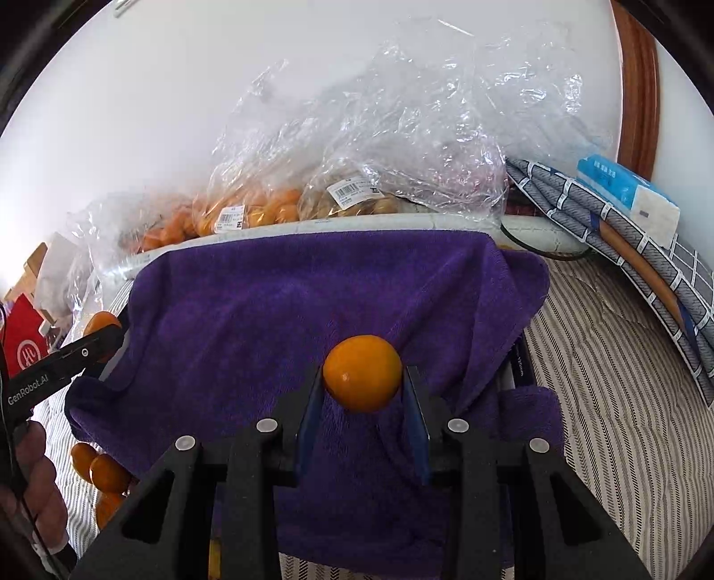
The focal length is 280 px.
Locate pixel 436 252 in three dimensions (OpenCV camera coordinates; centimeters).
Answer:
(5.5, -3.6, 19.3)

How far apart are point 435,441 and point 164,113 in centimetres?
51.1

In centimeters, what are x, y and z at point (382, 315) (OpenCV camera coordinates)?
(1.3, 0.9, 17.9)

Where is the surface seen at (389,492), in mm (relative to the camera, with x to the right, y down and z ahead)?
(13, 88, 104)

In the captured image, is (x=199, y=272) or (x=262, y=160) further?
(x=262, y=160)

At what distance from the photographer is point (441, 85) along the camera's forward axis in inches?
7.36

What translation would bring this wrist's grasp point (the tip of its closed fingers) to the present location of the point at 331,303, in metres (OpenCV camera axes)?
(-0.022, -0.036, 0.067)

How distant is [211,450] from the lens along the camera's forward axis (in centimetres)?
6.4

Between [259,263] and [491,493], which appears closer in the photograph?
[491,493]

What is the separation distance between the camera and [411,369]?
0.353 feet

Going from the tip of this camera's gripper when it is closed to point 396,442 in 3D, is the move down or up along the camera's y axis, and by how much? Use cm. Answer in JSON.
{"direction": "down", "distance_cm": 3.2}

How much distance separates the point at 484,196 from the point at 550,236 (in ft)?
0.252

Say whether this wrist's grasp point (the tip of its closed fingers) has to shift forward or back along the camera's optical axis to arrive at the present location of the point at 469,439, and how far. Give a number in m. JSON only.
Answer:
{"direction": "back", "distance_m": 0.062}

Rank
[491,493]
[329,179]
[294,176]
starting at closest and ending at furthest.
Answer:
[491,493] < [329,179] < [294,176]

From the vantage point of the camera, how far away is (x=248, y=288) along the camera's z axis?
0.748ft

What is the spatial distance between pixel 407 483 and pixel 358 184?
0.271m

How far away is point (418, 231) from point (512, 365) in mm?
119

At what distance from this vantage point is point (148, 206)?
11.64 inches

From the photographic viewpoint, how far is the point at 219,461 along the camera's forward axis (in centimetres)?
6.1

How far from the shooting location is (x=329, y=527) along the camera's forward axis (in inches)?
3.75

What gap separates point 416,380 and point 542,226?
0.698 ft

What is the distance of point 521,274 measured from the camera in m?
0.177

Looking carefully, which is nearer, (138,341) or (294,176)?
(138,341)

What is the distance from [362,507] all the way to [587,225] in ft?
0.856

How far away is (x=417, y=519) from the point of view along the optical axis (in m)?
0.092

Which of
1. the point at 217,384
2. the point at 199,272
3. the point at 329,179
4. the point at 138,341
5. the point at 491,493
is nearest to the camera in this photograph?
the point at 491,493

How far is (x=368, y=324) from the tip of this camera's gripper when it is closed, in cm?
5.2
